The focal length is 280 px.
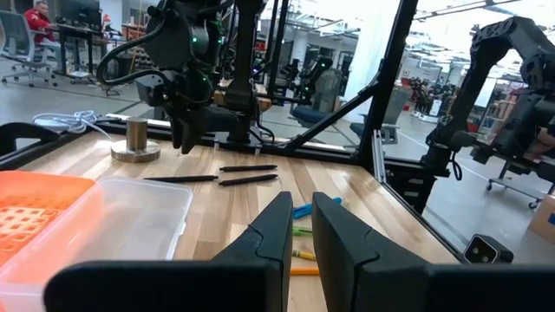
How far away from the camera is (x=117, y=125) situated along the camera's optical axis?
0.726m

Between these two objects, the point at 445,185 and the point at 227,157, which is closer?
the point at 227,157

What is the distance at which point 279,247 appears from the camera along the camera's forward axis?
0.065 m

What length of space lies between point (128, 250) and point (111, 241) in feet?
0.096

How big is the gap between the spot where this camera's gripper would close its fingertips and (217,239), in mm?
312

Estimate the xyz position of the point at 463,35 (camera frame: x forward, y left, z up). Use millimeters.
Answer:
(4408, -2924, 1960)

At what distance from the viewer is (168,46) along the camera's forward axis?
346 millimetres

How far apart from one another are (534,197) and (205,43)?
426.4 centimetres

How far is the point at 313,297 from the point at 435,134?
2.309ft

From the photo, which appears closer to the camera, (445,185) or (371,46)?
(445,185)

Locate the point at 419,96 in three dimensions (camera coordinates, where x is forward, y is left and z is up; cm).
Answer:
(476.3, -238.8, 105.6)

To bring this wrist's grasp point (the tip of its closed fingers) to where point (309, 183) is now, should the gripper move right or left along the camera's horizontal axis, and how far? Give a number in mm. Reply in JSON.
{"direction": "right", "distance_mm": 57}

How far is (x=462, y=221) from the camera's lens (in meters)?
2.633

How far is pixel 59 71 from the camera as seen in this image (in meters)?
4.703

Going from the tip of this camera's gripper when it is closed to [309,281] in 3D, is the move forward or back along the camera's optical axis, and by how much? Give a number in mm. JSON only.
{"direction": "forward", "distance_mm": 235}

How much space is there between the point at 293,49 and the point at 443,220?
137.11 inches

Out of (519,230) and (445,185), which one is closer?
(519,230)

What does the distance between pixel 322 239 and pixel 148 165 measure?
0.563 meters

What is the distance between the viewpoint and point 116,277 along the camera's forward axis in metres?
0.034

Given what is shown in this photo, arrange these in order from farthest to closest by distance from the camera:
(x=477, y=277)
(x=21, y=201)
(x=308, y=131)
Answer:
(x=308, y=131), (x=21, y=201), (x=477, y=277)

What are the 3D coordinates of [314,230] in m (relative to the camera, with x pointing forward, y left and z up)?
(0.097, -0.012, -0.025)

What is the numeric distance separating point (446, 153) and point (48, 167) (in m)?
0.970

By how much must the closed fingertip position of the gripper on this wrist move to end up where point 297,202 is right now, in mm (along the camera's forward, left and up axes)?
(426, -25, -64)

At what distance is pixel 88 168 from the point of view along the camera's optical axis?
515 mm

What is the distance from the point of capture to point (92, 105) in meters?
3.825

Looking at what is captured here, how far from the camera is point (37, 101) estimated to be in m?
3.544

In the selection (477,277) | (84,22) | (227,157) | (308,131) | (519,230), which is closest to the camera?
(477,277)
